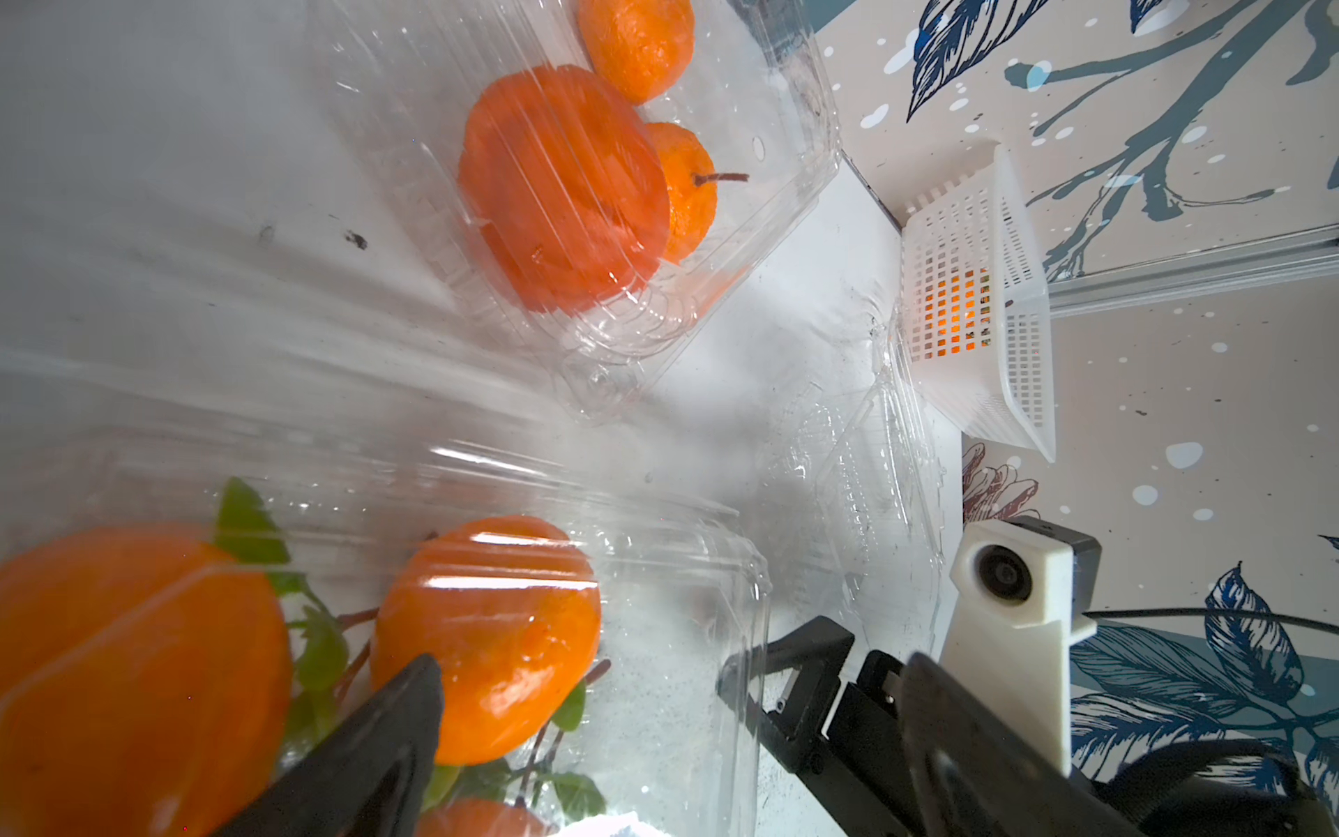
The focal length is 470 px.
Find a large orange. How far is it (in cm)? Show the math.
Position in the image: (560, 178)
Edges: (473, 221), (654, 152)
Size in the image = √((654 − 473)² + (221 − 152)²) = 194 px
Real size ≈ 6.5 cm
Distance from the camera = focal length × real size ÷ size in the image = 470 × 6.5 ÷ 194 = 15.7 cm
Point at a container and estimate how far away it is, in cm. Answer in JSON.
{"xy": [146, 466], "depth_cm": 12.2}
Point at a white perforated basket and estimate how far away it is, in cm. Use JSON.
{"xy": [973, 277], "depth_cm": 47.2}
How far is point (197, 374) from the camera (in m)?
0.130
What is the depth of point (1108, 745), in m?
0.579
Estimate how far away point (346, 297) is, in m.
0.156
